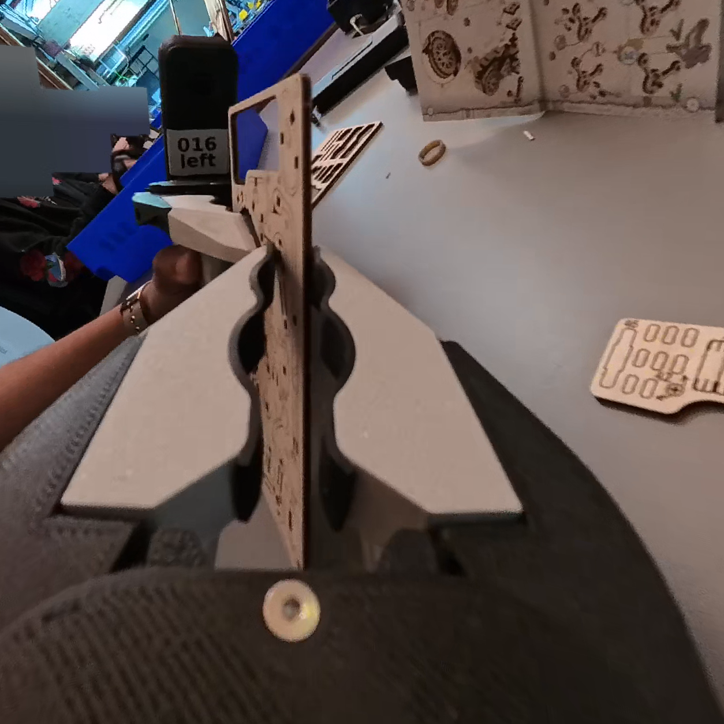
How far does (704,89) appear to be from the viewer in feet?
0.576

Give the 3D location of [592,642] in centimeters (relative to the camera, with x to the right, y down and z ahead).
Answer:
(2.4, 2.9, 6.1)

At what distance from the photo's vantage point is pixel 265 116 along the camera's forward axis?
2.391 ft

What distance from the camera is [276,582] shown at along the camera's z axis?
2.22 inches

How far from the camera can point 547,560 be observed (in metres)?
0.067

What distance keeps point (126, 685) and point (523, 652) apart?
0.039m

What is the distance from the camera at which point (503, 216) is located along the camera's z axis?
22.3 centimetres

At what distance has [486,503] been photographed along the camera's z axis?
7.2cm

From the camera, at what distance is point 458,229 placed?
23.9 cm

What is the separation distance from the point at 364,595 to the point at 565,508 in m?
0.033

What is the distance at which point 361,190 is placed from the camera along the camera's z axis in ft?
1.095

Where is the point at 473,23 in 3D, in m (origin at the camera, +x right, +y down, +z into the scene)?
(0.059, -0.184, 0.235)

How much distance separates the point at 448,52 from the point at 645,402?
225 mm

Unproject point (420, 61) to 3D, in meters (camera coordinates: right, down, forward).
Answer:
(0.036, -0.192, 0.275)

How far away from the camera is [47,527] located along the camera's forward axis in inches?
2.37
